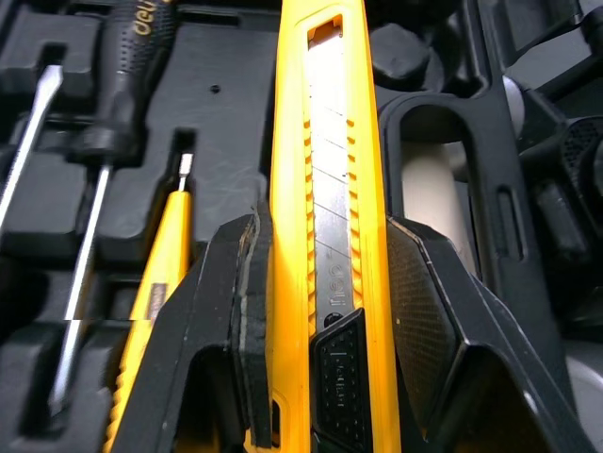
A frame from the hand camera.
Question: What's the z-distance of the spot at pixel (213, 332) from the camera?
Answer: roughly 6 cm

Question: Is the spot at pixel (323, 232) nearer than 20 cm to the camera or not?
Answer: yes

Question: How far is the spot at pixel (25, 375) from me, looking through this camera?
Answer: roughly 9 cm

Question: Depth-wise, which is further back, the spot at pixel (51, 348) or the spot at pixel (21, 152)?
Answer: the spot at pixel (21, 152)

